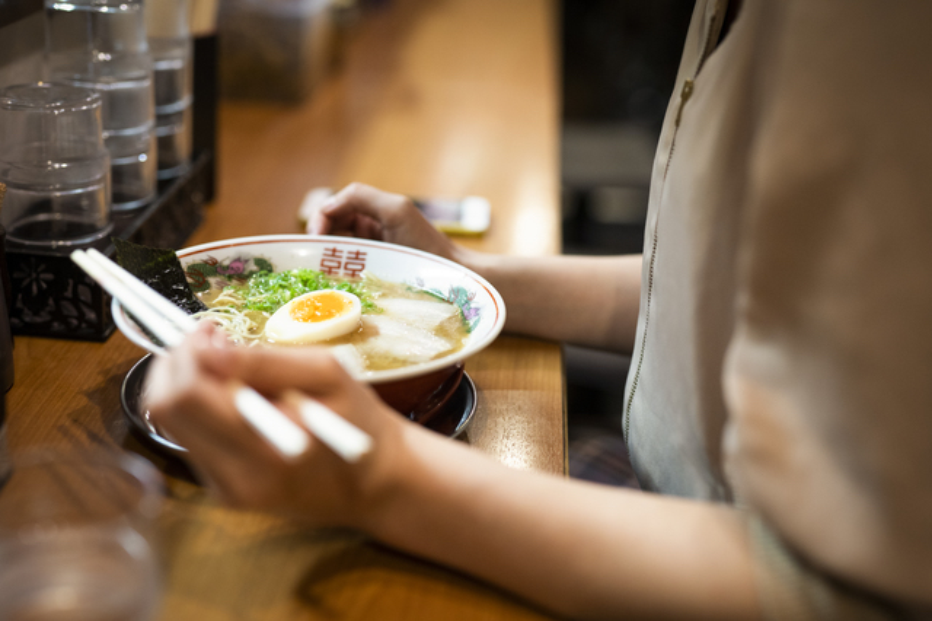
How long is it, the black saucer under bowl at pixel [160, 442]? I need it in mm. Roughly 187 millimetres.
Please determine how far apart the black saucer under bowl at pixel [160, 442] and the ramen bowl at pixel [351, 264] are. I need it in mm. approx 188 millimetres
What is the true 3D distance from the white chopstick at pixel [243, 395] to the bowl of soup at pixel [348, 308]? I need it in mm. 178 millimetres or so.
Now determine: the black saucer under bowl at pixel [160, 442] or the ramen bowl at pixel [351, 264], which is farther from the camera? Probably the ramen bowl.
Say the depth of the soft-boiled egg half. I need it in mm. The depth is 677 millimetres.
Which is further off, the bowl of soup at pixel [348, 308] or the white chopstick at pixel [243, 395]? the bowl of soup
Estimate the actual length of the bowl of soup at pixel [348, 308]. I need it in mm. Around 214 millimetres long.
